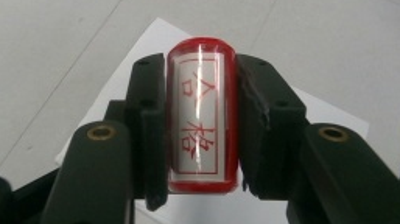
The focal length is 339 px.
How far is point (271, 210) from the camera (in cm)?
18.1
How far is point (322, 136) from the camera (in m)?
0.079
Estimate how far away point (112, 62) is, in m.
0.208
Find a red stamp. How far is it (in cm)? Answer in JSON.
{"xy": [201, 118], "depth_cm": 10.2}
